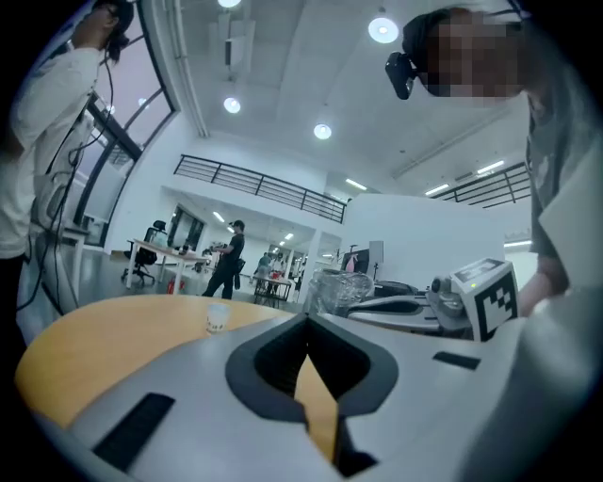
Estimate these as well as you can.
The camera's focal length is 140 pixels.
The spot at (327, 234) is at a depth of 14.3 feet.
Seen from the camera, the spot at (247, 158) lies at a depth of 13.5 feet.
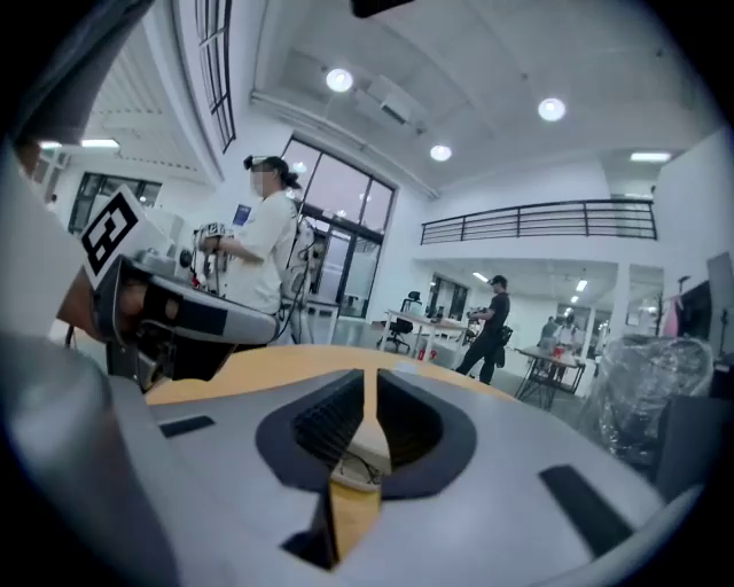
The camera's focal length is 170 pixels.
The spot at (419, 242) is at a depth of 18.0 feet.
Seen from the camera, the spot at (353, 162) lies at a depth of 14.3 feet.
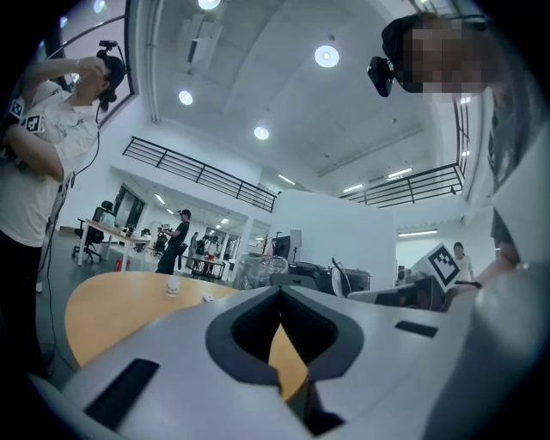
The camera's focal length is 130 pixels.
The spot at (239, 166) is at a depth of 15.1 feet.
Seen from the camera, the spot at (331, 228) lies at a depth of 8.4 feet.
